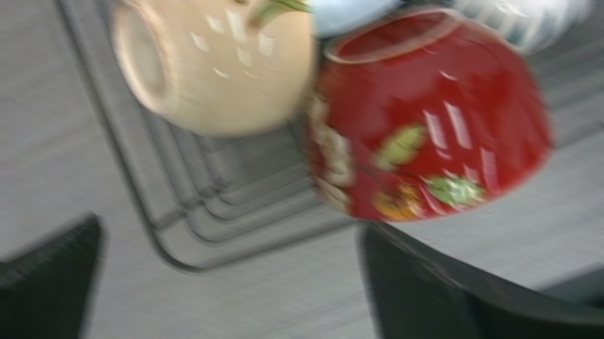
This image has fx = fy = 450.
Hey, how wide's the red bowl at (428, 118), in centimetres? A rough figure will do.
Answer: 10
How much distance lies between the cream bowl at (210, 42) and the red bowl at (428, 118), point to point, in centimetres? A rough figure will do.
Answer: 10
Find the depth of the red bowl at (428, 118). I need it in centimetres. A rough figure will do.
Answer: 17
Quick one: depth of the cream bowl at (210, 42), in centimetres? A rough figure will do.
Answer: 19
